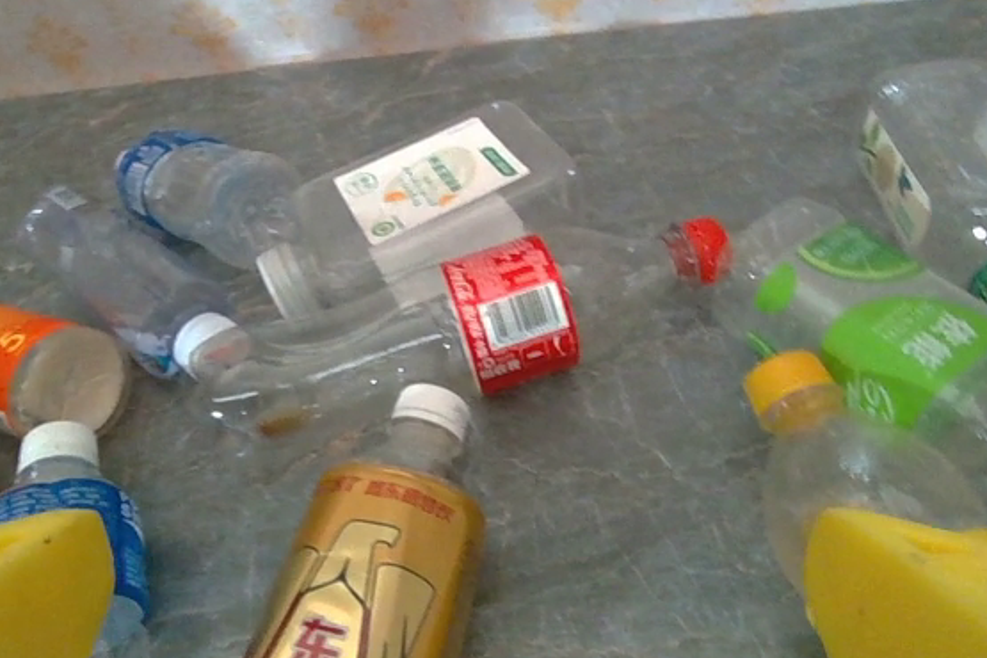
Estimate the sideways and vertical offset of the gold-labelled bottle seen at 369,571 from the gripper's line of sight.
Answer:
Just 2.7 centimeters to the left and 10.3 centimeters down.
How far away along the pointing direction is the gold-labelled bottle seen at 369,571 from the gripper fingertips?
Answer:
8.5 centimeters forward.
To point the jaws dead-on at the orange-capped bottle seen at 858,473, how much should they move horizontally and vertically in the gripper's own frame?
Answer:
In the end effector's frame, pointing the fingers straight at the orange-capped bottle seen at 858,473 calls for a shift of 12.7 centimeters to the right and 7.8 centimeters down.
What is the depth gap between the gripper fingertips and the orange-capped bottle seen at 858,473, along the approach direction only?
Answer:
About 10.0 centimeters, forward only.
